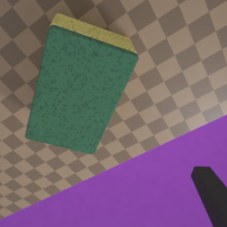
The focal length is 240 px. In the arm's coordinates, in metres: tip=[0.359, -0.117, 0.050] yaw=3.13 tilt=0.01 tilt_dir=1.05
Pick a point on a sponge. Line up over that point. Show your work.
Sponge: pixel (78, 84)
Going straight down, the gripper lands at: (84, 93)
Offset right in the picture ≈ -0.004 m
Offset up in the picture ≈ 0.008 m
Picture right, in the arm's axes = (cos(yaw), sin(yaw)) = (cos(3.13), sin(3.13)) = (-1.000, 0.012)
Picture up, in the arm's axes = (-sin(yaw), cos(yaw)) = (-0.012, -1.000)
Move = offset right × picture right + offset up × picture up = -0.004 × (-1.000, 0.012) + 0.008 × (-0.012, -1.000) = (0.004, -0.008) m
New position = tip + move = (0.359, -0.117) + (0.004, -0.008) = (0.363, -0.125) m
Distance to move = √(0.004² + (-0.008)²) = 0.009 m
Lined up to begin with (within 0.02 m)? 0.009 < 0.02, so yes
